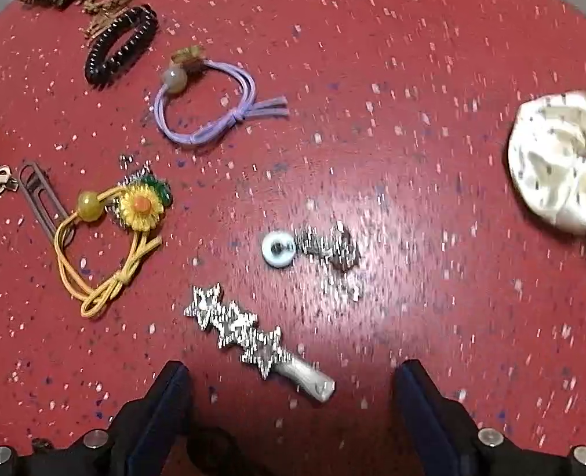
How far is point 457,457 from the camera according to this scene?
2.54 inches

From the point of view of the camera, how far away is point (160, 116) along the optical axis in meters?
0.148

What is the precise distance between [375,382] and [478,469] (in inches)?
2.27

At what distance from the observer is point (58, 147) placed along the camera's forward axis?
160mm

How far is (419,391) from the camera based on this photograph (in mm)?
93

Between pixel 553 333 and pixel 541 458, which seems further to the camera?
pixel 553 333

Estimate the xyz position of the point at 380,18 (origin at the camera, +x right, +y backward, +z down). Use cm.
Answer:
(4.9, -17.2, -12.7)

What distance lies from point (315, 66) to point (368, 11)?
60mm

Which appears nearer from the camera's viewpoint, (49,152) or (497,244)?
(497,244)

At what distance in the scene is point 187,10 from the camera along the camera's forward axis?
18.6 cm

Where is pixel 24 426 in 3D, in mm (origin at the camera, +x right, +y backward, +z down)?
(-130, -116, 86)

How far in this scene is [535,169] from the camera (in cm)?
12.6

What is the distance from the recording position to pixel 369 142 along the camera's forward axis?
0.477ft

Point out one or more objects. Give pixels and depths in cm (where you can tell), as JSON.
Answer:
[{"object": "silver star clip", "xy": [242, 333], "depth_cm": 12.0}, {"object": "black bow clip", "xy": [237, 471], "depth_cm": 10.8}, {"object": "yellow sunflower tie", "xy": [115, 233]}]

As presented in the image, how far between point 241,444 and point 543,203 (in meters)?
0.154

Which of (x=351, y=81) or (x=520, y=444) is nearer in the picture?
(x=520, y=444)

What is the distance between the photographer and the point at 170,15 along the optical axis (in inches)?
7.33

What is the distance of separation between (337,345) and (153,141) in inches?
4.74
